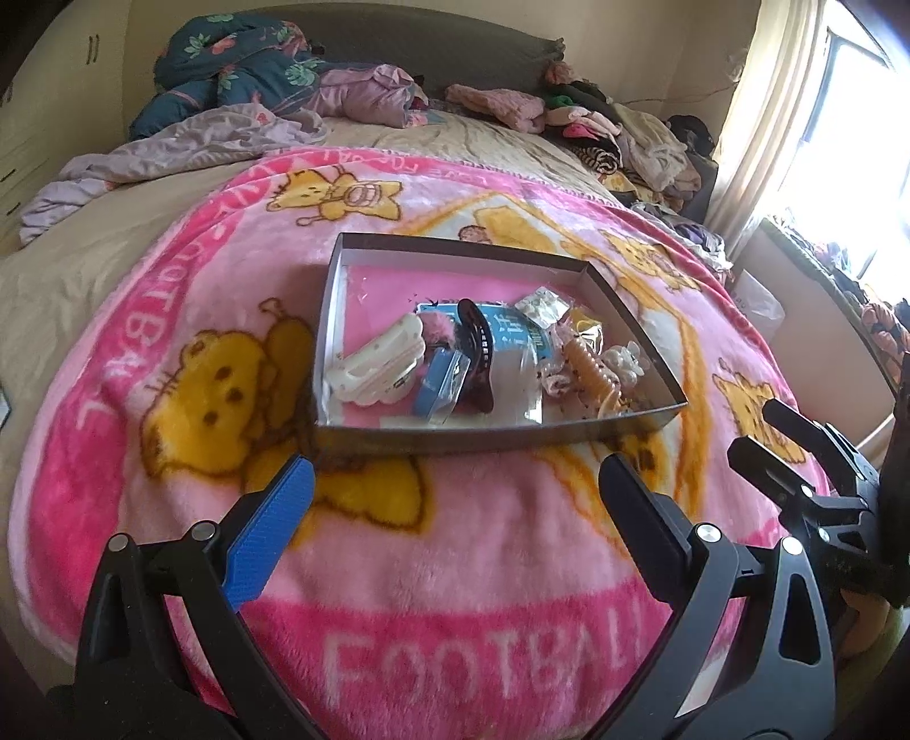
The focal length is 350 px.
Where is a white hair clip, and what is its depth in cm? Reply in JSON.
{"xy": [375, 364], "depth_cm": 22.5}
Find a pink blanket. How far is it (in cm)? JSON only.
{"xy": [455, 569], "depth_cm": 18.5}
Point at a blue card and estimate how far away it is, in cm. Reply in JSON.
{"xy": [505, 330], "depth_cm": 32.5}
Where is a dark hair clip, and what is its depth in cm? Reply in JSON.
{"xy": [478, 353], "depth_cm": 25.9}
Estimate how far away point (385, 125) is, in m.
0.966
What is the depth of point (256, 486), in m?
0.181
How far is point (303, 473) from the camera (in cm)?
10.1
